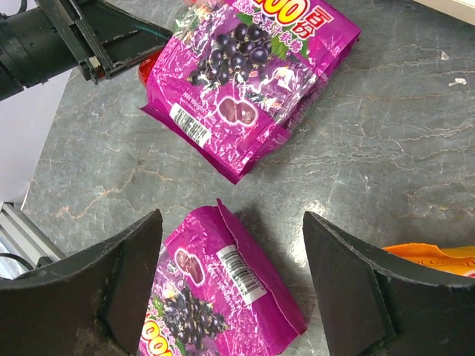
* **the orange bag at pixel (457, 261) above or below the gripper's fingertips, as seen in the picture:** below
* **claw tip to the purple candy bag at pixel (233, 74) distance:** 15.1 cm
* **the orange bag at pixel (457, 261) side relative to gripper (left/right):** right
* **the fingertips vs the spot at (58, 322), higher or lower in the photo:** higher
